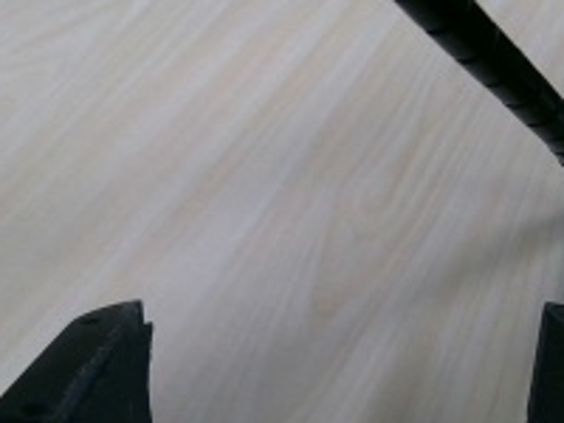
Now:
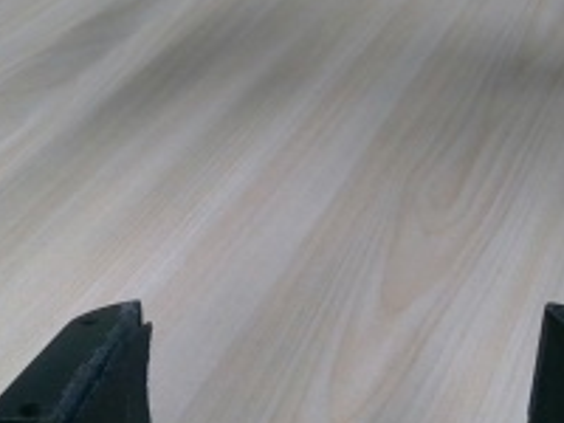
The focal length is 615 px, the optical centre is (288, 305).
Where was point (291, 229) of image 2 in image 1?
[224, 239]
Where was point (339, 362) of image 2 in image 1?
[269, 369]
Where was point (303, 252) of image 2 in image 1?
[235, 261]
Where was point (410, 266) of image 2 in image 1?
[341, 270]
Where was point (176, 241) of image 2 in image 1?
[109, 256]
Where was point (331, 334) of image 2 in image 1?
[261, 341]
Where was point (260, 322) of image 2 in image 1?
[191, 333]
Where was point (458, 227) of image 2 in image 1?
[390, 229]
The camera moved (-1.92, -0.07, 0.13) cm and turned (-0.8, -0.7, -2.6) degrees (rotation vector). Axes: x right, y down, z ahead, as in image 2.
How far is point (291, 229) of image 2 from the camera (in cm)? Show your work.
Same point in image 1: (224, 239)
Lens distortion: small
Without the rotation = (224, 239) rotated by (0.8, 0.7, 2.6) degrees = (235, 228)
Shift in x = 235 - 291 = -56 px
Pixels from centre = 235 - 288 = -53 px
Depth = (focal length * move right - pixels from centre * move ahead) / shift = (615 * (-1.92) - (-53) * 0.13) / (-56) = (-1180.8 - (-6.89)) / (-56) = -1173.91 / (-56) = 21.0 cm
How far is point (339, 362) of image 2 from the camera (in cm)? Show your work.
Same point in image 1: (269, 369)
Lens distortion: small
Without the rotation = (269, 369) rotated by (0.8, 0.7, 2.6) degrees = (274, 360)
Shift in x = 274 - 339 = -65 px
Pixels from centre = 274 - 288 = -14 px
Depth = (focal length * move right - pixels from centre * move ahead) / shift = (615 * (-1.92) - (-14) * 0.13) / (-65) = (-1180.8 - (-1.82)) / (-65) = -1178.98 / (-65) = 18.1 cm
